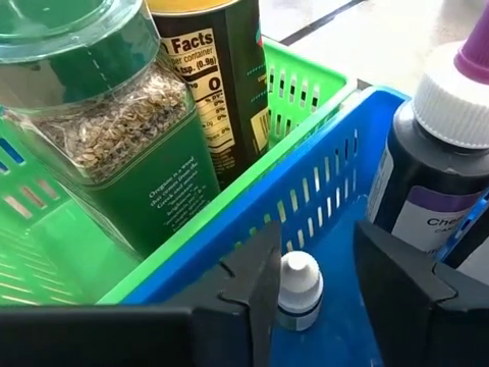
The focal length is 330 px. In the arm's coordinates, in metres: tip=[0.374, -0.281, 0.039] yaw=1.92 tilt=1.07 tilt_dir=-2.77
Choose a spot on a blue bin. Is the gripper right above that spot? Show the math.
Blue bin: pixel (305, 194)
Spot straight below the gripper: (322, 293)
Offset right in the picture ≈ -0.006 m
Offset up in the picture ≈ 0.025 m
Picture right, in the arm's axes = (cos(yaw), sin(yaw)) = (cos(1.92), sin(1.92)) = (-0.342, 0.940)
Picture up, in the arm's axes = (-sin(yaw), cos(yaw)) = (-0.940, -0.342)
Move = offset right × picture right + offset up × picture up = -0.006 × (-0.342, 0.940) + 0.025 × (-0.940, -0.342) = (-0.021, -0.014) m
Goal = tip + move = (0.374, -0.281) + (-0.021, -0.014) = (0.353, -0.295) m
Distance to move = √((-0.021)² + (-0.014)²) = 0.025 m
Lined up (within 0.02 m)? 0.025 ≥ 0.02, so no
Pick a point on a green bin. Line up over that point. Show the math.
Green bin: pixel (30, 245)
Spot straight below the gripper: (322, 293)
Offset right in the picture ≈ -0.133 m
Offset up in the picture ≈ 0.020 m
Picture right, in the arm's axes = (cos(yaw), sin(yaw)) = (cos(1.92), sin(1.92)) = (-0.342, 0.940)
Picture up, in the arm's axes = (-sin(yaw), cos(yaw)) = (-0.940, -0.342)
Move = offset right × picture right + offset up × picture up = -0.133 × (-0.342, 0.940) + 0.020 × (-0.940, -0.342) = (0.027, -0.132) m
Goal = tip + move = (0.374, -0.281) + (0.027, -0.132) = (0.401, -0.413) m
Distance to move = √(0.027² + (-0.132)²) = 0.135 m
Already lined up (within 0.02 m)? 0.135 ≥ 0.02, so no
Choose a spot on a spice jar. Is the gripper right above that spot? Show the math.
Spice jar: pixel (92, 122)
Spot straight below the gripper: (322, 293)
Offset right in the picture ≈ -0.057 m
Offset up in the picture ≈ 0.007 m
Picture right, in the arm's axes = (cos(yaw), sin(yaw)) = (cos(1.92), sin(1.92)) = (-0.342, 0.940)
Picture up, in the arm's axes = (-sin(yaw), cos(yaw)) = (-0.940, -0.342)
Move = offset right × picture right + offset up × picture up = -0.057 × (-0.342, 0.940) + 0.007 × (-0.940, -0.342) = (0.013, -0.056) m
Goal = tip + move = (0.374, -0.281) + (0.013, -0.056) = (0.387, -0.337) m
Distance to move = √(0.013² + (-0.056)²) = 0.057 m
Lined up (within 0.02 m)? 0.057 ≥ 0.02, so no
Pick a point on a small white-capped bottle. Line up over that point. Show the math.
Small white-capped bottle: pixel (300, 289)
Spot straight below the gripper: (322, 293)
Offset right in the picture ≈ -0.008 m
Offset up in the picture ≈ -0.014 m
Picture right, in the arm's axes = (cos(yaw), sin(yaw)) = (cos(1.92), sin(1.92)) = (-0.342, 0.940)
Picture up, in the arm's axes = (-sin(yaw), cos(yaw)) = (-0.940, -0.342)
Move = offset right × picture right + offset up × picture up = -0.008 × (-0.342, 0.940) + (-0.014) × (-0.940, -0.342) = (0.016, -0.003) m
Goal = tip + move = (0.374, -0.281) + (0.016, -0.003) = (0.390, -0.284) m
Distance to move = √(0.016² + (-0.003)²) = 0.016 m
Already lined up (within 0.02 m)? 0.016 < 0.02, so yes
